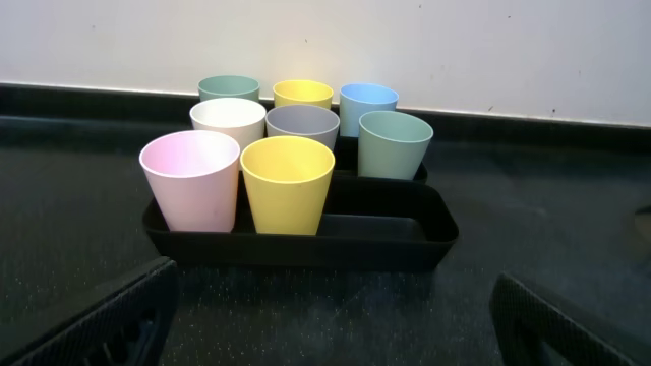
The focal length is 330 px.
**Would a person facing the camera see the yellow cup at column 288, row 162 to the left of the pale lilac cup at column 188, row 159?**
yes

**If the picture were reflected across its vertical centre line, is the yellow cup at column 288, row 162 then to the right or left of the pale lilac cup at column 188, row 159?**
left

